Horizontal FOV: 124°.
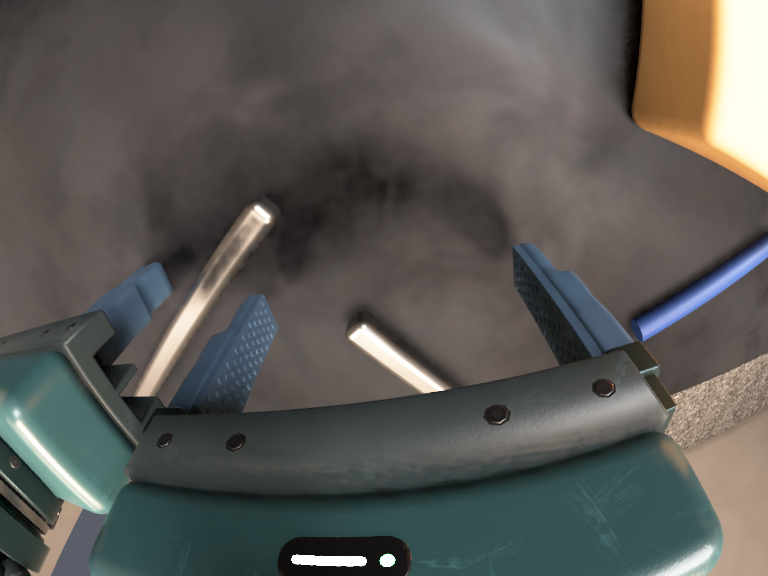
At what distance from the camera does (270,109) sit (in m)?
0.135

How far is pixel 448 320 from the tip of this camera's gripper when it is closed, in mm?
48

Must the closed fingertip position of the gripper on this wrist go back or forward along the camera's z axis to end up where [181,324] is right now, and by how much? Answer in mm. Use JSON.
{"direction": "forward", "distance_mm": 21}

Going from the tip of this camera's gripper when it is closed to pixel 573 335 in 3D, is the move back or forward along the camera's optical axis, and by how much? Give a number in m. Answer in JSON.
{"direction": "back", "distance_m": 0.064}

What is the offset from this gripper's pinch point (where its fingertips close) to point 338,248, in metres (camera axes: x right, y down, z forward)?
(-0.023, -0.019, 0.014)

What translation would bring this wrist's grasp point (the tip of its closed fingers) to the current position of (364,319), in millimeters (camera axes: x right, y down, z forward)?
(-11, 15, 19)

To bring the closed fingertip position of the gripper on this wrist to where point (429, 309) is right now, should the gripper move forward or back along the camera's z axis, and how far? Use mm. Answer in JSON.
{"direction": "forward", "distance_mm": 28}

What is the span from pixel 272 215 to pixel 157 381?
0.495ft

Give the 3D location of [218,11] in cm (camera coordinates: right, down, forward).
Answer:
(-7.3, -12.3, 11.1)

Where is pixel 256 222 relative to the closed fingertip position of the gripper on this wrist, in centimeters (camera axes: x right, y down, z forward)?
(-5.7, -2.9, -0.8)

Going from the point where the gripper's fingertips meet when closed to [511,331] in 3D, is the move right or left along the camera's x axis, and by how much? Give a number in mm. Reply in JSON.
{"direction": "right", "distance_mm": 69}

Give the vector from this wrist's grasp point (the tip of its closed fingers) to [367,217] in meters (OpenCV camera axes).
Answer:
(-0.009, -0.033, 0.006)

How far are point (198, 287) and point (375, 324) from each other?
9.2 centimetres

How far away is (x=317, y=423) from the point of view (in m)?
0.064

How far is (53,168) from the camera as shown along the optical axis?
0.469 ft

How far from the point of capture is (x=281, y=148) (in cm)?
14.4

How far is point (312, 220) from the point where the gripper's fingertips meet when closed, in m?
0.048

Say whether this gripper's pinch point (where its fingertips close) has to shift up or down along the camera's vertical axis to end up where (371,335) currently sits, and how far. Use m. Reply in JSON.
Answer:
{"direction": "down", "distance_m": 0.023}

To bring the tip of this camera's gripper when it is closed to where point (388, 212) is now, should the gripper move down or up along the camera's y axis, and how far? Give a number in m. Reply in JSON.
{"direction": "up", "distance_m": 0.035}
